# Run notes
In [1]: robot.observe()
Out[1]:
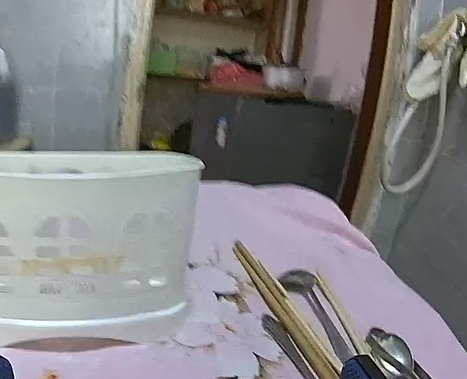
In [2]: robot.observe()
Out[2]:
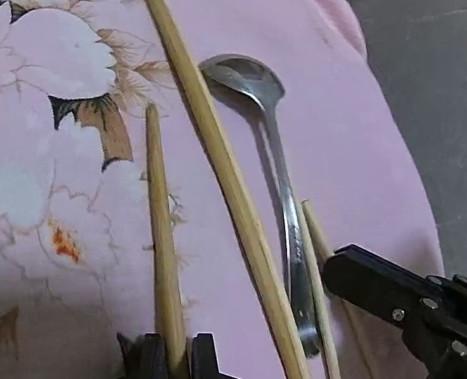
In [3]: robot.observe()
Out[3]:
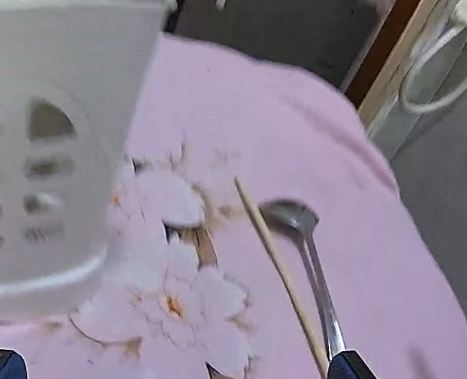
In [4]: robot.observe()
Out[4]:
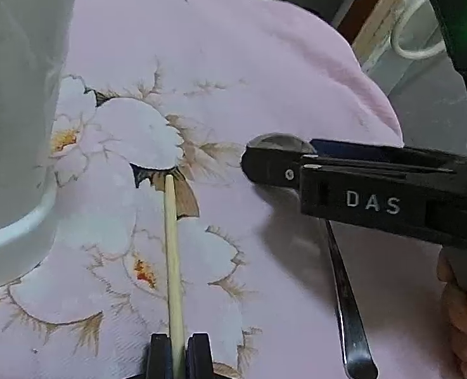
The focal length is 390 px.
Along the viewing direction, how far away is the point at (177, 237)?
Around 6 inches
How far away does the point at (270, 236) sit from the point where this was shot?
Around 7 inches
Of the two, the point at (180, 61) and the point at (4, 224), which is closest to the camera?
The point at (4, 224)
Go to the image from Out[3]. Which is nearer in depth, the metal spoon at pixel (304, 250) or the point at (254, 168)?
The metal spoon at pixel (304, 250)
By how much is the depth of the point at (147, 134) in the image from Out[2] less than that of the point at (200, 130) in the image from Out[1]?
58 inches
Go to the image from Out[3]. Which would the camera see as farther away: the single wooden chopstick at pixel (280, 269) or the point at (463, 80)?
The point at (463, 80)
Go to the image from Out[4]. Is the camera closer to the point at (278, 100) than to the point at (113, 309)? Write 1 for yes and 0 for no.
0
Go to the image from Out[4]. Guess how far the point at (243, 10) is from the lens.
Around 14 inches
